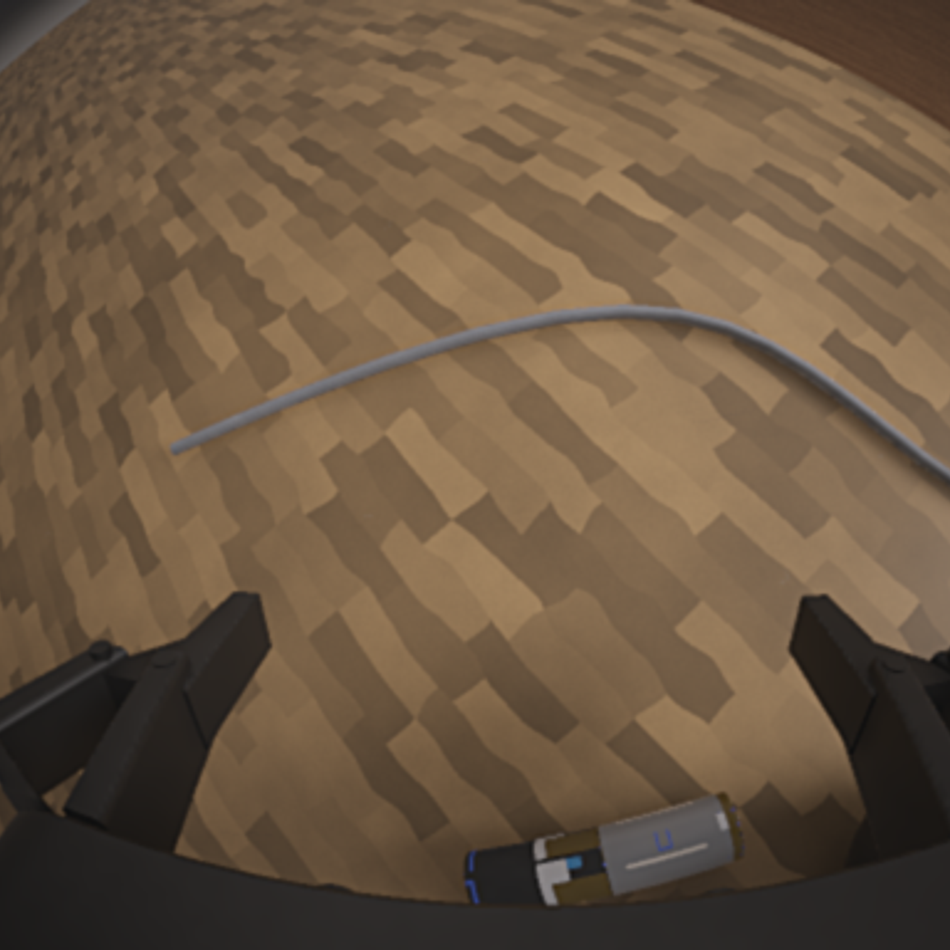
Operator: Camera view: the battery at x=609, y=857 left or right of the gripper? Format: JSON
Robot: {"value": "right"}
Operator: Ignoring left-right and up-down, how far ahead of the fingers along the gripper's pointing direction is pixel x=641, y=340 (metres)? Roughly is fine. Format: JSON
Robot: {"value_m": 0.09}
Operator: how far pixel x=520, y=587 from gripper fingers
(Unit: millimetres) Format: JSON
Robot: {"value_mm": 46}
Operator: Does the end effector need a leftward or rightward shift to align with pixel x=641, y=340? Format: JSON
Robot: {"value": "right"}
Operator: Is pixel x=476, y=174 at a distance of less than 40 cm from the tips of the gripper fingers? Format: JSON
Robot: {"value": true}
